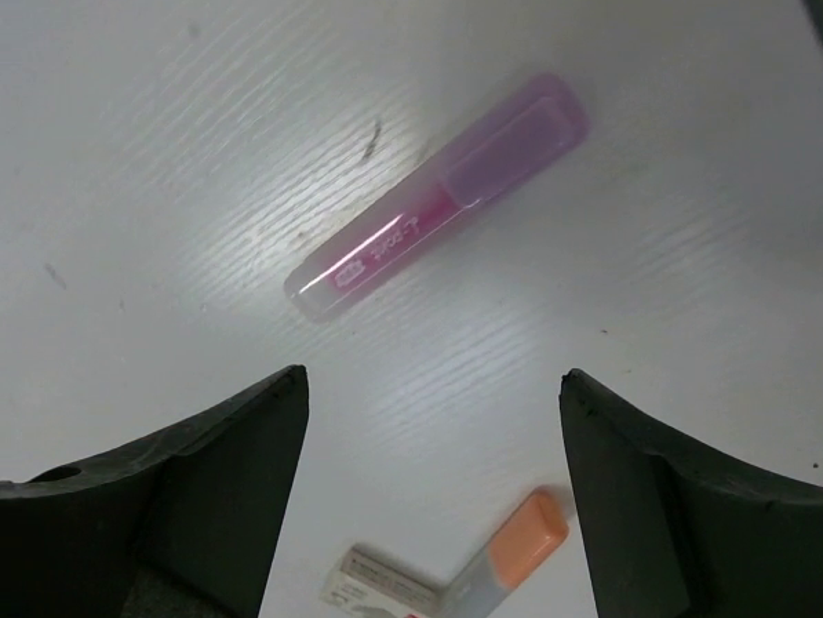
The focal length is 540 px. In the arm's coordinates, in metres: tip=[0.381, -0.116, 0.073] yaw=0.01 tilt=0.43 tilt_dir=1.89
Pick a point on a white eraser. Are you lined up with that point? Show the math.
White eraser: at (366, 588)
Where the gripper would land: (460, 294)
Gap right in the image ≈ -0.046 m
Gap up in the image ≈ -0.159 m
Image right, in the arm's axes = (cos(yaw), sin(yaw)) = (cos(0.01), sin(0.01)) = (1.000, 0.010)
Image up, in the arm's axes = (-sin(yaw), cos(yaw)) = (-0.010, 1.000)
Move = gap right · image right + gap up · image up = -0.046 · (1.000, 0.010) + (-0.159) · (-0.010, 1.000) = (-0.044, -0.159) m
New position = tip + move = (0.381, -0.116) + (-0.044, -0.159) = (0.337, -0.275) m
Distance to move = √((-0.044)² + (-0.159)²) = 0.165 m
Lined up (within 0.02 m)? 0.165 ≥ 0.02, so no
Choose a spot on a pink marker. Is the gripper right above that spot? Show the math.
Pink marker: at (541, 123)
Where the gripper would land: (460, 294)
Gap right in the image ≈ 0.025 m
Gap up in the image ≈ 0.061 m
Image right, in the arm's axes = (cos(yaw), sin(yaw)) = (cos(0.01), sin(0.01)) = (1.000, 0.010)
Image up, in the arm's axes = (-sin(yaw), cos(yaw)) = (-0.010, 1.000)
Move = gap right · image right + gap up · image up = 0.025 · (1.000, 0.010) + 0.061 · (-0.010, 1.000) = (0.024, 0.061) m
New position = tip + move = (0.381, -0.116) + (0.024, 0.061) = (0.405, -0.055) m
Distance to move = √(0.024² + 0.061²) = 0.066 m
Lined up (within 0.02 m)? 0.066 ≥ 0.02, so no
